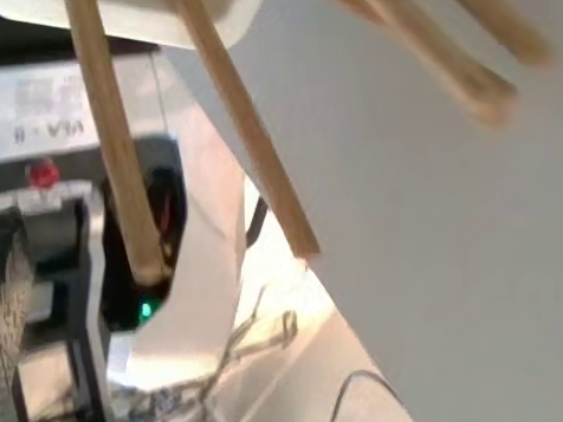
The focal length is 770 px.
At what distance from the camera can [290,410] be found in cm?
172.9

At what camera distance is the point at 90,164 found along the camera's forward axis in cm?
70.7

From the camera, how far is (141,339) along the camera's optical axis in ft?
3.146

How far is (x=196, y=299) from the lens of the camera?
0.953m

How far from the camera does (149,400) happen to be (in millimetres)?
1070

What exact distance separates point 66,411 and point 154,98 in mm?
420

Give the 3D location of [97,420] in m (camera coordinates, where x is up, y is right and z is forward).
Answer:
(-0.247, -0.219, 0.875)

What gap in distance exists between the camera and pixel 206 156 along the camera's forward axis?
77.2 cm

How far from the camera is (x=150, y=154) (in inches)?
28.65

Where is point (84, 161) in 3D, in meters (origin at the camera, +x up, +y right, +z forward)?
(0.045, -0.182, 0.697)

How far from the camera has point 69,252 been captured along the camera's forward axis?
2.651ft

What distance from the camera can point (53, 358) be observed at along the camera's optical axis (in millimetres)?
839

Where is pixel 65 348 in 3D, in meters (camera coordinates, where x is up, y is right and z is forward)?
(-0.154, -0.245, 0.840)
